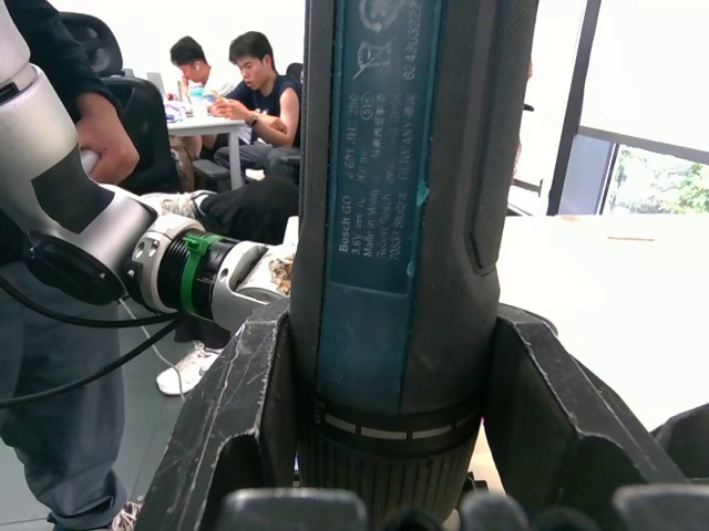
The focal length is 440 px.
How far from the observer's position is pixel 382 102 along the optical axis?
0.202ft

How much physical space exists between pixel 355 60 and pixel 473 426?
0.067m

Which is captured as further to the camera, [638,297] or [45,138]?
[638,297]

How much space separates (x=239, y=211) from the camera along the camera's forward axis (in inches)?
41.94

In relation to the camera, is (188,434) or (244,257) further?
(244,257)

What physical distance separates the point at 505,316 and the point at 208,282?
223 mm

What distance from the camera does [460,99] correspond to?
6.0cm

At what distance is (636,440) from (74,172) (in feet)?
0.996

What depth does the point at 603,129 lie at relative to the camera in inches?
48.04

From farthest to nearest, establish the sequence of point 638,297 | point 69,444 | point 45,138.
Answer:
point 69,444 → point 638,297 → point 45,138

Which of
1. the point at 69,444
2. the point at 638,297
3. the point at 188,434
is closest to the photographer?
the point at 188,434

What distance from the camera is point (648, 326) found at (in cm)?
36.8

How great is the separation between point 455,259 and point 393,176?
1.6cm

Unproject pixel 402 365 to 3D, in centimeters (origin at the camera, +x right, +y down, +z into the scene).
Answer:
(0.8, 1.6, 7.0)

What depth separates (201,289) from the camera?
26.9 centimetres

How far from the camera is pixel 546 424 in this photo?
0.062 m

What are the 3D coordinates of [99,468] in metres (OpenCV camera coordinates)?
(-0.494, 0.394, 0.828)

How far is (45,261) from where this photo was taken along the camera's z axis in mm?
267

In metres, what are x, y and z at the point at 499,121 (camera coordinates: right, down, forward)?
(0.021, -0.021, 0.063)

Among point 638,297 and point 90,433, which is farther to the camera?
point 90,433

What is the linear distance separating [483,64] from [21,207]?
289 mm

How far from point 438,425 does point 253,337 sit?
35mm

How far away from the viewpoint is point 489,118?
6.2 centimetres
